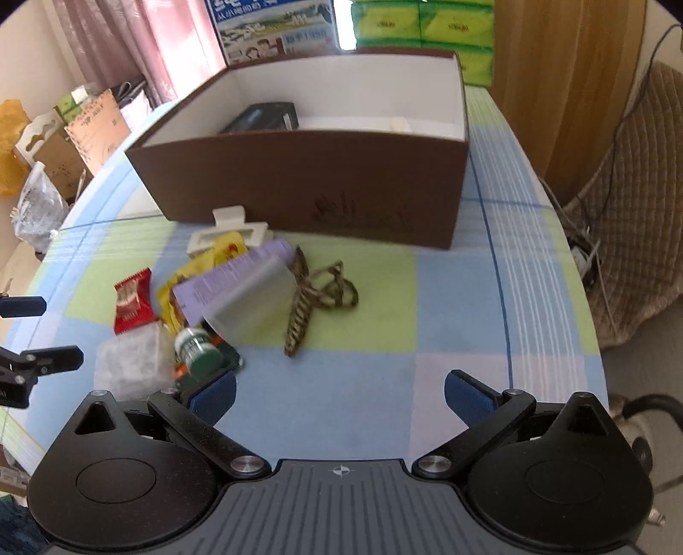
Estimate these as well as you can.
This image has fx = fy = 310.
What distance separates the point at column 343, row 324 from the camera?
Around 10.3in.
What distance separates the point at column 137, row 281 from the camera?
Around 11.7in.
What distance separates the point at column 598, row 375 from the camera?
Around 7.7in.
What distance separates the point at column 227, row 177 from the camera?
Around 10.8in.
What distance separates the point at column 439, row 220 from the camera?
Around 10.1in.
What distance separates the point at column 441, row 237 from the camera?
Around 10.8in.
